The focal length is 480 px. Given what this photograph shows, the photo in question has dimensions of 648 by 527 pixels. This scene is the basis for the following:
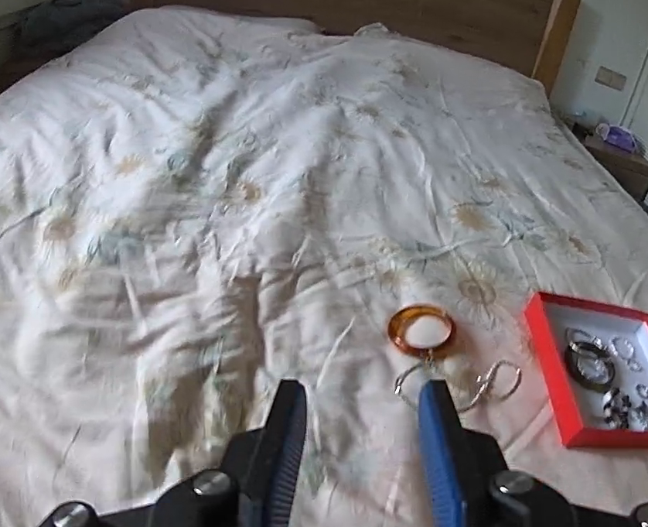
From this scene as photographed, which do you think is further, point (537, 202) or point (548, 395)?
point (537, 202)

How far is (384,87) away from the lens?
4.088 feet

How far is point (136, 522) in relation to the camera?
0.07 meters

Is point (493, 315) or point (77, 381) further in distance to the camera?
point (493, 315)

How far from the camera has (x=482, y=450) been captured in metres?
0.09

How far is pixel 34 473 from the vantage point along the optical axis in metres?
0.30

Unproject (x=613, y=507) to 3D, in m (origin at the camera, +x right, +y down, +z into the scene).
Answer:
(0.275, 0.238, 0.352)

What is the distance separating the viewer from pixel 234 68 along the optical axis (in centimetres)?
118.8

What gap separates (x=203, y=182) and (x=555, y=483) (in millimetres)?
614

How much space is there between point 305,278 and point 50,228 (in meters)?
0.34

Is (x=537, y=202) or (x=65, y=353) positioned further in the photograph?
(x=537, y=202)

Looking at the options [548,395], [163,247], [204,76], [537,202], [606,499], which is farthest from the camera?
[204,76]

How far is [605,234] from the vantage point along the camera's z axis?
80.5cm

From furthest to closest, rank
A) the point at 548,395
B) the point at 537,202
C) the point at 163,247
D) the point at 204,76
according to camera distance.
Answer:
the point at 204,76 → the point at 537,202 → the point at 163,247 → the point at 548,395

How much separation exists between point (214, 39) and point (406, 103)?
26.00 inches

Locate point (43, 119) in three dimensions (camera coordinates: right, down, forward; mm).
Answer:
(-587, -296, 831)

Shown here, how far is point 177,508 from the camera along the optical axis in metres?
0.07

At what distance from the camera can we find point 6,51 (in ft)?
4.80

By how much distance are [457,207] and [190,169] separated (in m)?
0.44

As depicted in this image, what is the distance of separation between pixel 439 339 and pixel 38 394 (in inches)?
16.23

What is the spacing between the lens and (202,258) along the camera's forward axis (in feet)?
1.80

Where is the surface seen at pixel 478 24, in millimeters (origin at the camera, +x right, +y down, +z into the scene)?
(619, -993, 1709)

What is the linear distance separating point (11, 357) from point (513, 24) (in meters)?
2.02
